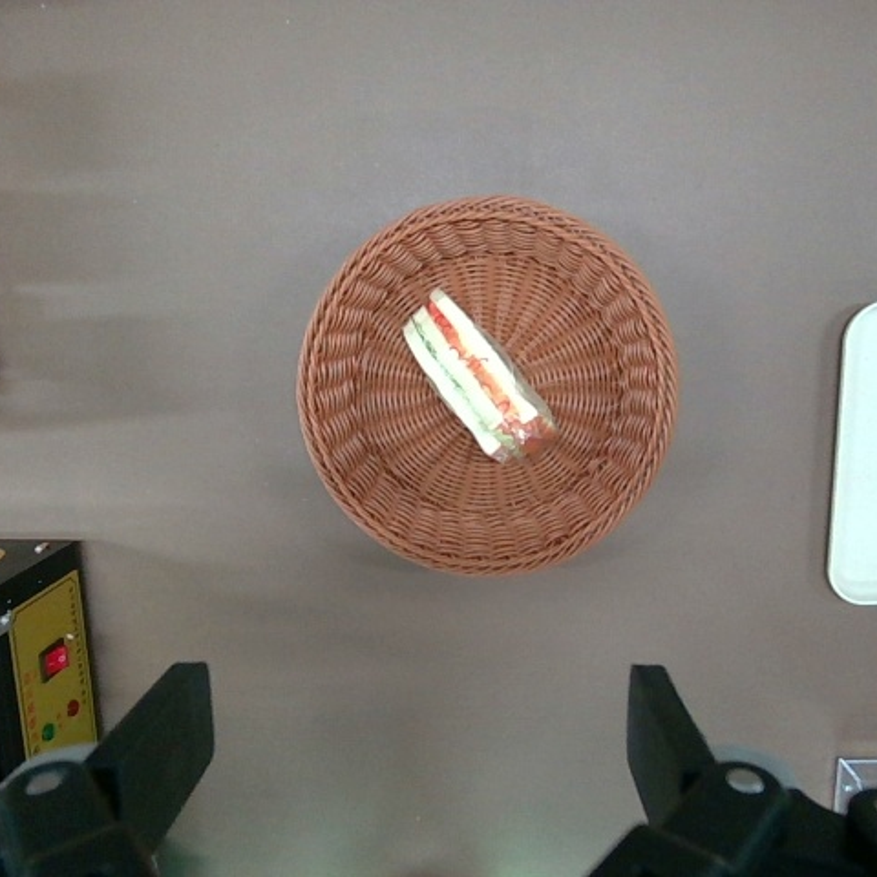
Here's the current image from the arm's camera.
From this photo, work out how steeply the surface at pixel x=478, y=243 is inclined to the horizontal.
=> 59 degrees
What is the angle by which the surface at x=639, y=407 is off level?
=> 61 degrees
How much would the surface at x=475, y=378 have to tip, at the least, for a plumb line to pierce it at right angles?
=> 44 degrees
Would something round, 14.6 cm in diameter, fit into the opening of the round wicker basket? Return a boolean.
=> True
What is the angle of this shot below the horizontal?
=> 79 degrees
